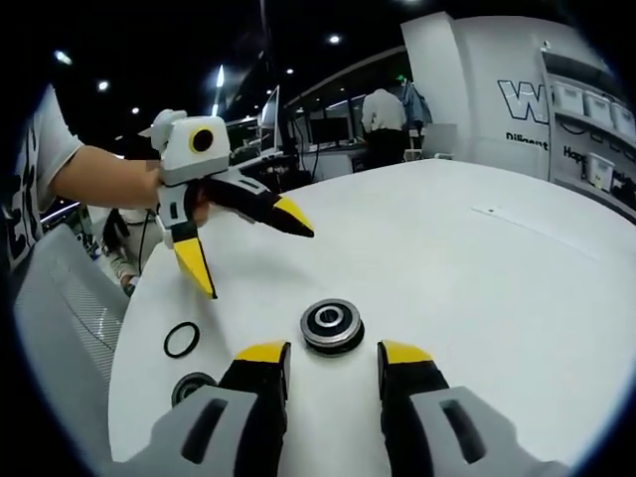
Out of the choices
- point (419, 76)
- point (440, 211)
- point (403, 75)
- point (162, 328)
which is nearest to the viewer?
point (162, 328)

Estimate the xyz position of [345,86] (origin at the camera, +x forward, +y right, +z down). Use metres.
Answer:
(3.462, 0.384, -3.275)

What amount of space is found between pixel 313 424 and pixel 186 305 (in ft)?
0.63

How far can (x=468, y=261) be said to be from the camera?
18.6 cm

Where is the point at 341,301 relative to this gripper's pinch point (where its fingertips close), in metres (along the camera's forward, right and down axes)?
(0.023, 0.007, -0.021)

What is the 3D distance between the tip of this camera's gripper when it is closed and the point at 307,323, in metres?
0.02

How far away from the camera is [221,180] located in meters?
0.20

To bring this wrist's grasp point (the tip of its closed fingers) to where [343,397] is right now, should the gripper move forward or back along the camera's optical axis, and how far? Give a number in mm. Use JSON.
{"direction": "back", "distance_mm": 26}

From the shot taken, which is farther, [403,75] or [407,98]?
[403,75]

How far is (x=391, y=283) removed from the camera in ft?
0.60

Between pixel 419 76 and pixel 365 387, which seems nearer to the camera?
pixel 365 387

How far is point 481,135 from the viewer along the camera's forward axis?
1.52m

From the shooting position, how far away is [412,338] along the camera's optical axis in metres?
0.13

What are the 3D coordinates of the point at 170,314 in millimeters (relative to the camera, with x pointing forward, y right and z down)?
(183, -180, 80)

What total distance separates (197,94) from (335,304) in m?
4.84

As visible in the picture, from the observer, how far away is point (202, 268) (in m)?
0.12

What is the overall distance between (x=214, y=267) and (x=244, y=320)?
0.436ft

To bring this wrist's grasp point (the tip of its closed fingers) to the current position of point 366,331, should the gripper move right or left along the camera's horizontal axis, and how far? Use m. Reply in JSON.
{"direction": "right", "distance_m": 0.025}

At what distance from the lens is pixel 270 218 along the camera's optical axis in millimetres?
203

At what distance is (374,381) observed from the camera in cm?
10.6

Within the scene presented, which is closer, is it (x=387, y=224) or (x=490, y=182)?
(x=387, y=224)

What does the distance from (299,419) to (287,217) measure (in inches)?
6.58

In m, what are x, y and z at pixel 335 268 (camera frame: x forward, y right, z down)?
(0.221, 0.009, 0.025)

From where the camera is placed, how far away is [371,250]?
0.24m

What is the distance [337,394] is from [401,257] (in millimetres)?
156

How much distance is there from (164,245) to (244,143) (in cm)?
387.5

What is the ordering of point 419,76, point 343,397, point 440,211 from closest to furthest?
point 343,397 → point 440,211 → point 419,76
